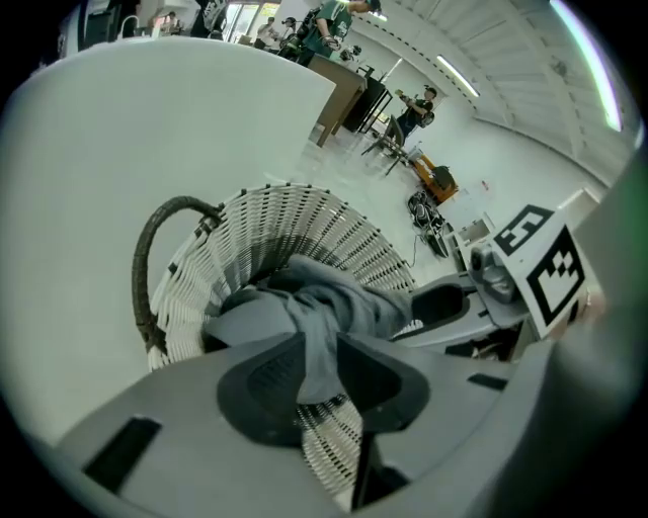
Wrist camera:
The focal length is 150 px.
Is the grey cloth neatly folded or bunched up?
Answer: The grey cloth is bunched up.
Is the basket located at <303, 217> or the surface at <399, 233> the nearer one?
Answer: the basket located at <303, 217>
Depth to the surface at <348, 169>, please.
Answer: approx. 133 centimetres
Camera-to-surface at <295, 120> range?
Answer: approx. 38 centimetres
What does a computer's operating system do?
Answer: It manages the computer's hardware and lets other programs run on it.
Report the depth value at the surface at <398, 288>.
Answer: approx. 29 centimetres
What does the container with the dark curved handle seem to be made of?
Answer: Woven wicker-like strands
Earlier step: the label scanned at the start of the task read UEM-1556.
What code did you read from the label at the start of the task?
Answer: UEM-1556
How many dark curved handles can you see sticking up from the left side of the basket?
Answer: There is one dark curved handle on the left side.
